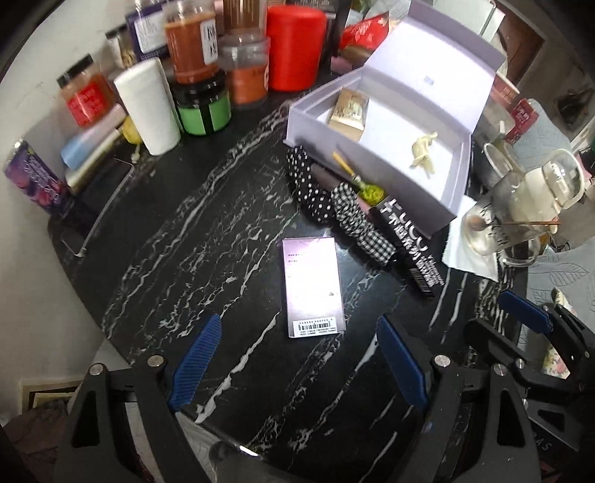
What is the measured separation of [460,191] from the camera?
21.8 cm

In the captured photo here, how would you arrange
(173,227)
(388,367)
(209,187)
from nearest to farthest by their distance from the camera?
(388,367)
(173,227)
(209,187)

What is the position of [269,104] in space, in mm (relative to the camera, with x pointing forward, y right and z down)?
(304, -41, -231)

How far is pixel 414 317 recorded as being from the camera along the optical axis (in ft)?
0.704

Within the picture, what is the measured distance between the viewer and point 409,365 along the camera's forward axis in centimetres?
7.2

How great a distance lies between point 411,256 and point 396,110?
298 mm

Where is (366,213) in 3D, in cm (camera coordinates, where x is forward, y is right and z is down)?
(23.4, 7.5, -4.1)

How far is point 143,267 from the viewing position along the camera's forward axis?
203 millimetres

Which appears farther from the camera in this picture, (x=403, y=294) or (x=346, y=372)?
(x=403, y=294)

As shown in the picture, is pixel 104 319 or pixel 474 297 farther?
pixel 474 297

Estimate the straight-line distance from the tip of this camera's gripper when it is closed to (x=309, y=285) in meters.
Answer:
0.070

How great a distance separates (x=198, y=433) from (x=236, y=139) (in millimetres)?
349

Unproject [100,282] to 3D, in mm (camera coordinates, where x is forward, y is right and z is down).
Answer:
(190, -226, 36)

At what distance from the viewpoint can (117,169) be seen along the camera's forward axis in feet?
0.776

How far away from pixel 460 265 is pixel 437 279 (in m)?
0.070

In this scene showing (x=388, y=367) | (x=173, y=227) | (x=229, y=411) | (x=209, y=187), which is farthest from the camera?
(x=209, y=187)

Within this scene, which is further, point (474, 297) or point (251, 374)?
point (474, 297)

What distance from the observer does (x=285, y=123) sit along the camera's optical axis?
290 millimetres

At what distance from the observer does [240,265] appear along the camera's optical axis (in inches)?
8.52

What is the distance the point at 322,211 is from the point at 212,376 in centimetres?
19.2

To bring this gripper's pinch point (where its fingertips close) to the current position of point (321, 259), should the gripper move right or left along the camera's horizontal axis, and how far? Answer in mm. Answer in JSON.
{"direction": "right", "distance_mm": 23}

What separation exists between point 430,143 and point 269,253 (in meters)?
0.329

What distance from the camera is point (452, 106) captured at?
0.861 feet

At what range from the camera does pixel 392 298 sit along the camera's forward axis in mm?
219

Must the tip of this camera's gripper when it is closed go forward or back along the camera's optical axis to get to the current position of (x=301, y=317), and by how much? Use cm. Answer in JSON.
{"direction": "forward", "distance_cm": 5.9}

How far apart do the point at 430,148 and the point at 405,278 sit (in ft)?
0.793

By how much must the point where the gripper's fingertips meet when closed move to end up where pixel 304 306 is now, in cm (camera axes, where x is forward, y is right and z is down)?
(6.3, 0.8, 1.3)
